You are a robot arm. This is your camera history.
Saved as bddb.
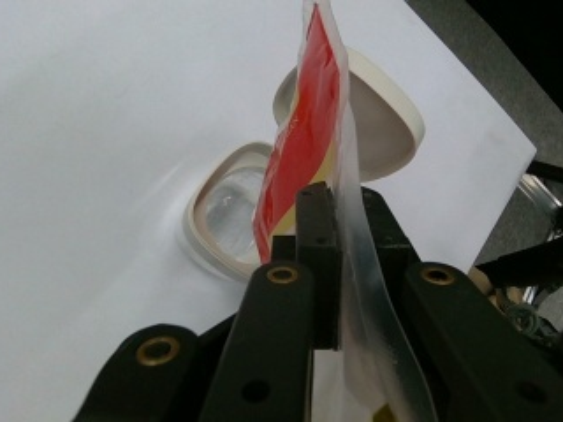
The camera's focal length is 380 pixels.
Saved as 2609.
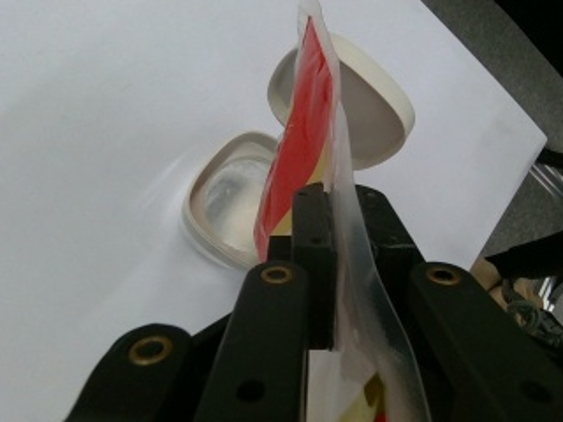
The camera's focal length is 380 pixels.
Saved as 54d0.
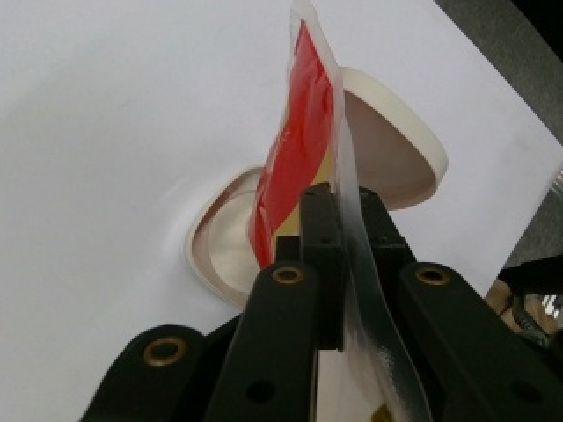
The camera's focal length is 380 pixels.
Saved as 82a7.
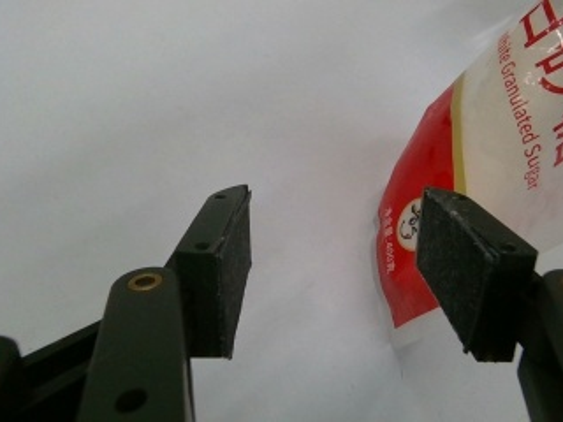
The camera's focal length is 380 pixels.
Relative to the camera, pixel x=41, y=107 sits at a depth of 8 in.
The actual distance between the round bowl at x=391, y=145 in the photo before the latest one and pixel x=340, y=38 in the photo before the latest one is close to 9 in.
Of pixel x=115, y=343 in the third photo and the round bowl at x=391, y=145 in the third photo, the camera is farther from pixel x=115, y=343 in the third photo.
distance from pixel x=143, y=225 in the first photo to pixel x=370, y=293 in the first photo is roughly 10 in
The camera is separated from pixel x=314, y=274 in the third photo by 3 in.
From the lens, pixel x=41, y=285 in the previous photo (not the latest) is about 10 in away.
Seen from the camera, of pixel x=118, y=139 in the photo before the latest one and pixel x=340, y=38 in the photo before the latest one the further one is pixel x=340, y=38 in the photo before the latest one.
